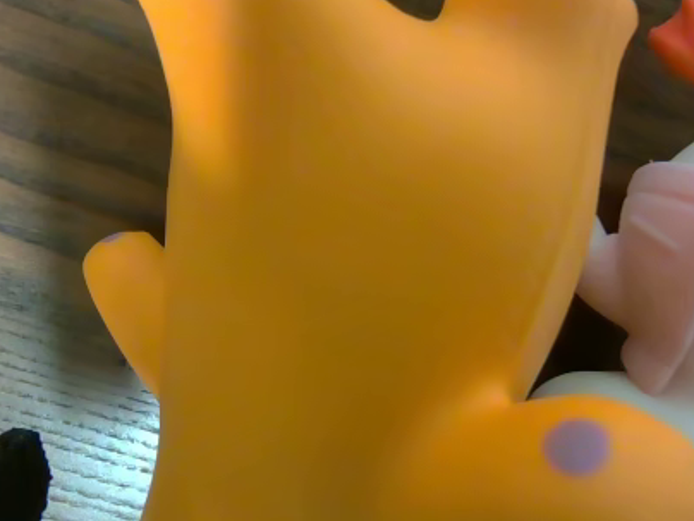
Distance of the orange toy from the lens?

3 inches

